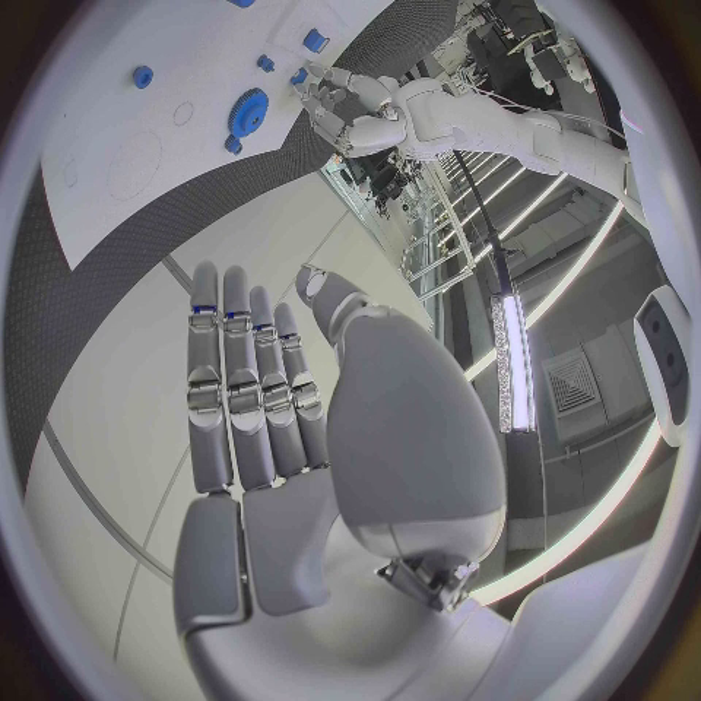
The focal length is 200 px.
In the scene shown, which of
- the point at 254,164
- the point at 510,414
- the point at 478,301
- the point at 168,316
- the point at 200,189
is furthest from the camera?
the point at 478,301

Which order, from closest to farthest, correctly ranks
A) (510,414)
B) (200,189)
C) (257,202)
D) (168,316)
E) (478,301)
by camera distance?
1. (200,189)
2. (510,414)
3. (168,316)
4. (257,202)
5. (478,301)

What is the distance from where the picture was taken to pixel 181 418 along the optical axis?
769 mm

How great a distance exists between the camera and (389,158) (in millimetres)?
1312

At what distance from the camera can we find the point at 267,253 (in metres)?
1.017

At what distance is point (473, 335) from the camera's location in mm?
2333

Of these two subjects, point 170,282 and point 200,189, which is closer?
point 200,189

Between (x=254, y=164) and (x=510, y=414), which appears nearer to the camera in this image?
(x=254, y=164)

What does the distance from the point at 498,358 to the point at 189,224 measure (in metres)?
0.764

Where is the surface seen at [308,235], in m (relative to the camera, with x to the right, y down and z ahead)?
(-0.209, -0.558, 1.099)

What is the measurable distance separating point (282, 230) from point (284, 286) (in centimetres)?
28.1

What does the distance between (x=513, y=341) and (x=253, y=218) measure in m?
1.290

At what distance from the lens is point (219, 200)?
0.276 meters

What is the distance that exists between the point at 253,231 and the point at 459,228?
1273mm

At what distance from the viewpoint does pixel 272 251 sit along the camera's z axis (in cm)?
102.6

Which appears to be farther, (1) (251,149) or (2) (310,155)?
(2) (310,155)

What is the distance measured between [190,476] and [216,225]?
42.38 inches

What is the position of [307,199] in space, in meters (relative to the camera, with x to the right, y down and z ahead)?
(-0.226, -0.762, 1.081)

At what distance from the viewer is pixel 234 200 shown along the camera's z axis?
0.322 metres

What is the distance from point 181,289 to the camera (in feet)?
2.598

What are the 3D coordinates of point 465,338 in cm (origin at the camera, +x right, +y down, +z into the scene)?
(169.8, -15.0, 244.7)

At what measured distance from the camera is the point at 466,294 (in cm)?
264.1

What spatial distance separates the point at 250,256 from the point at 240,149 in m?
0.896
